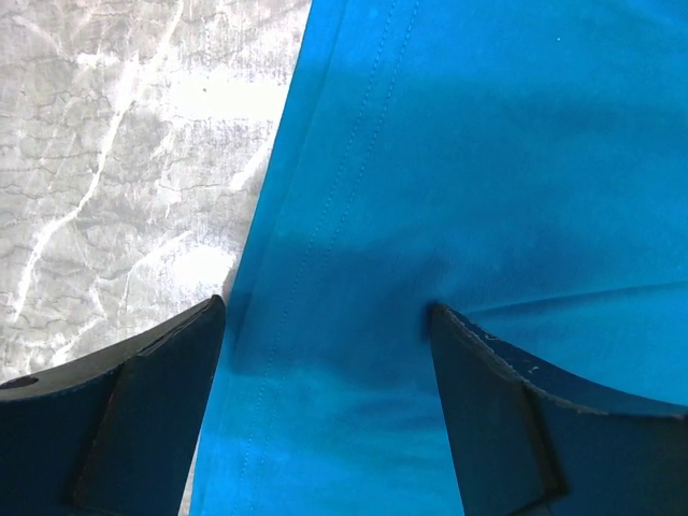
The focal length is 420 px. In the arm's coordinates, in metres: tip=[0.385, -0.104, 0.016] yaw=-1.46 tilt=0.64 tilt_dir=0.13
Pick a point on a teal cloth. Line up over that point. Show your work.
Teal cloth: at (481, 155)
Spot straight below the gripper: (326, 305)
Gap right in the image ≈ 0.051 m
Gap up in the image ≈ 0.054 m
Image right, in the arm's axes = (cos(yaw), sin(yaw)) = (cos(-1.46), sin(-1.46)) = (0.111, -0.994)
Image up, in the arm's axes = (-sin(yaw), cos(yaw)) = (0.994, 0.111)
Move = gap right · image right + gap up · image up = 0.051 · (0.111, -0.994) + 0.054 · (0.994, 0.111) = (0.059, -0.045) m
Goal = tip + move = (0.385, -0.104) + (0.059, -0.045) = (0.444, -0.149) m
Length of the move = √(0.059² + (-0.045)²) = 0.074 m
Lined up before the move (within 0.02 m)? 0.074 ≥ 0.02, so no
